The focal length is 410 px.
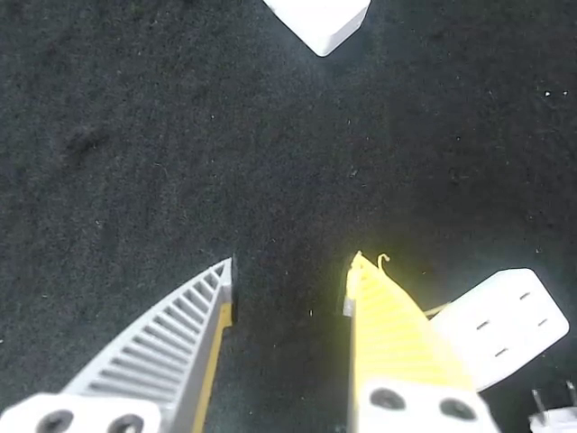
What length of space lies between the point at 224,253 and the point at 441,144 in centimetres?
10.8

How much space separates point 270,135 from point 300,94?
2.4 centimetres

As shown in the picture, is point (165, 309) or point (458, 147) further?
point (458, 147)

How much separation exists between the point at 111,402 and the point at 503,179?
18.0cm

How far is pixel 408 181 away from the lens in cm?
18.1

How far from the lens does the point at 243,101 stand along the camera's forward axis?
18.1 centimetres

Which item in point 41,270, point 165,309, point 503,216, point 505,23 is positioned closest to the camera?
point 165,309

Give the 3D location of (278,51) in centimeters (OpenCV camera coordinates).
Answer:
(0.0, -7.2, 18.8)

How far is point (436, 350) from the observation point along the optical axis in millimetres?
93

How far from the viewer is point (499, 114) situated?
0.192 metres

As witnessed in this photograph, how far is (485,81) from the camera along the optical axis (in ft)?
0.641

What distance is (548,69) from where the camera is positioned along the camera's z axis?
0.200 meters

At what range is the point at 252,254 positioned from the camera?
168 millimetres

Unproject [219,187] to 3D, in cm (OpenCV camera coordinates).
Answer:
(-2.5, -1.0, 17.2)

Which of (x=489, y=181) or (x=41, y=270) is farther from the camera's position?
(x=489, y=181)

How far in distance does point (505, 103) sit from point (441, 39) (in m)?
0.043

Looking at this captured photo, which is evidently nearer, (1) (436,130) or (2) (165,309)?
(2) (165,309)

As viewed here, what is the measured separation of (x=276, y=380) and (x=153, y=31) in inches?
6.19

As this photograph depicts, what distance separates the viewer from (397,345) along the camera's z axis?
0.314 ft

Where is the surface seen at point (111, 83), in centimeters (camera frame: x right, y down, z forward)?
(-7.2, -5.4, 17.7)

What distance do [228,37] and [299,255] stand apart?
0.104 m

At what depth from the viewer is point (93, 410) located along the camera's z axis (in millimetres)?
66

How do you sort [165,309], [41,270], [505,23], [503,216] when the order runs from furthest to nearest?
[505,23]
[503,216]
[41,270]
[165,309]
